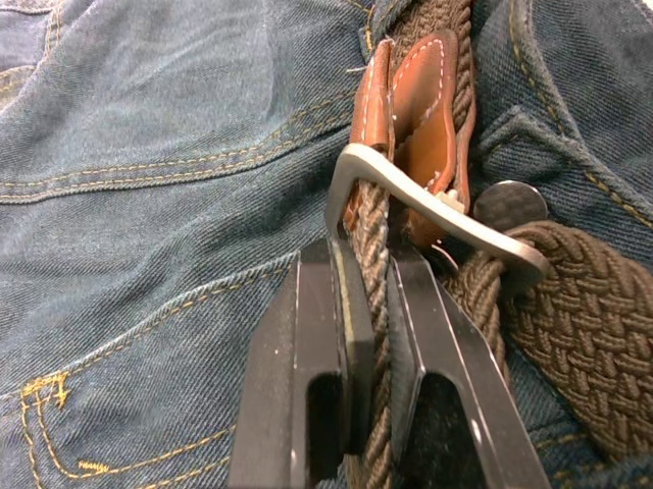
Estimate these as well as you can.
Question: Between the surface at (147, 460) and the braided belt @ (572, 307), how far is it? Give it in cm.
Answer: 10.1 cm

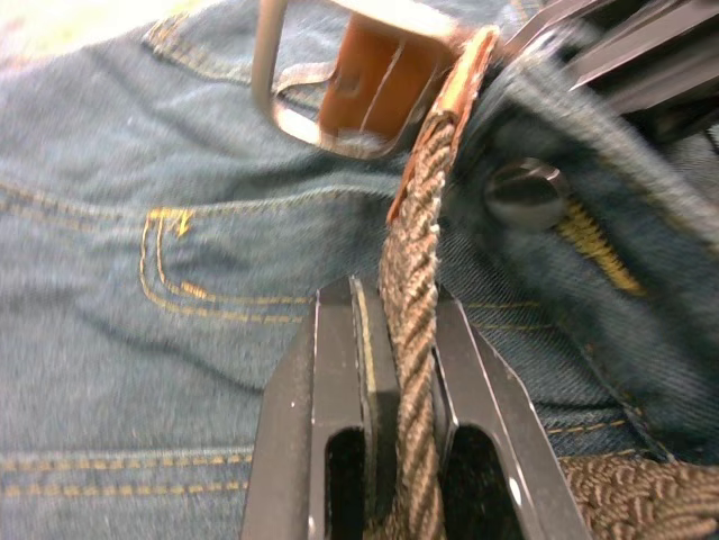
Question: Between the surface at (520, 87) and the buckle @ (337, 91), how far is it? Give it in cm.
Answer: 4.2 cm

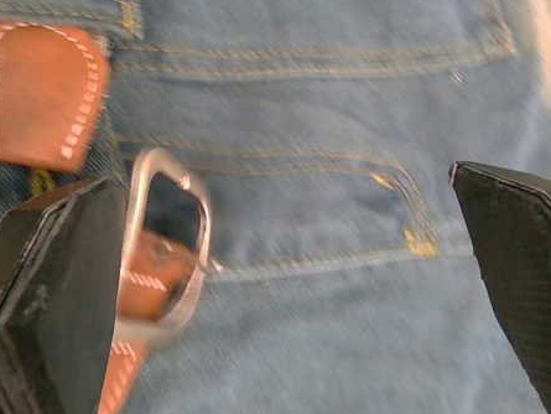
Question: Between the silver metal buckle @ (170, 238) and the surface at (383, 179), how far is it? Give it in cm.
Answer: 8.9 cm

